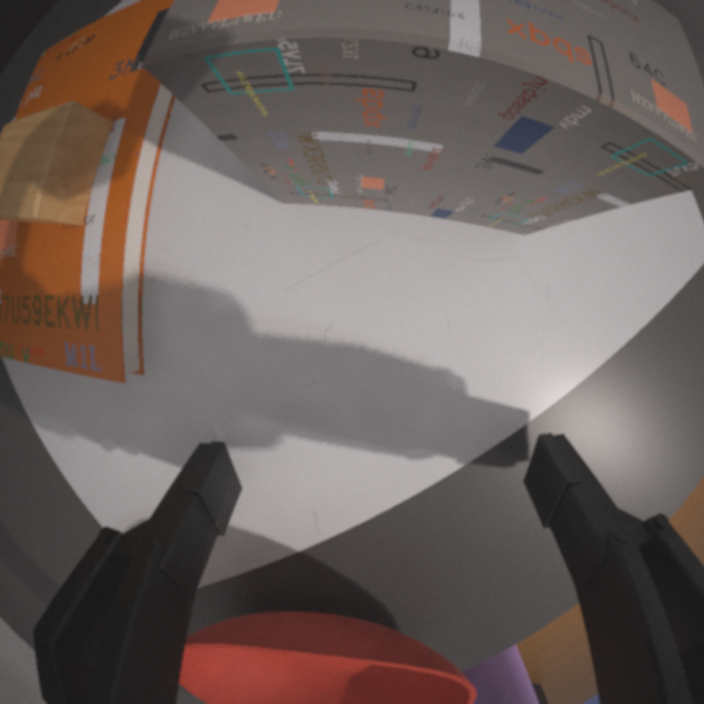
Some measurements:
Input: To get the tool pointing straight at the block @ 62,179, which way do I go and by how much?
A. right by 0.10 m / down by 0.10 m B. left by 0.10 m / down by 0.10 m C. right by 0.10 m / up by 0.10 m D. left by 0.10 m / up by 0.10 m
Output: D.
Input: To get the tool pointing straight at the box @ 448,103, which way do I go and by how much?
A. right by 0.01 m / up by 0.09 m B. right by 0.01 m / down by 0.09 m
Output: A.
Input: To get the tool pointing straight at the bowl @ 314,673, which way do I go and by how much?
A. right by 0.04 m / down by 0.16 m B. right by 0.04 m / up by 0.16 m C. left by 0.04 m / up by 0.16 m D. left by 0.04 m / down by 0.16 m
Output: D.
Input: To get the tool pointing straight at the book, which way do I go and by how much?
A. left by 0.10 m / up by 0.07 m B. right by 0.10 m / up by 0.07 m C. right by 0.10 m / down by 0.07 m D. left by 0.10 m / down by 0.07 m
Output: A.
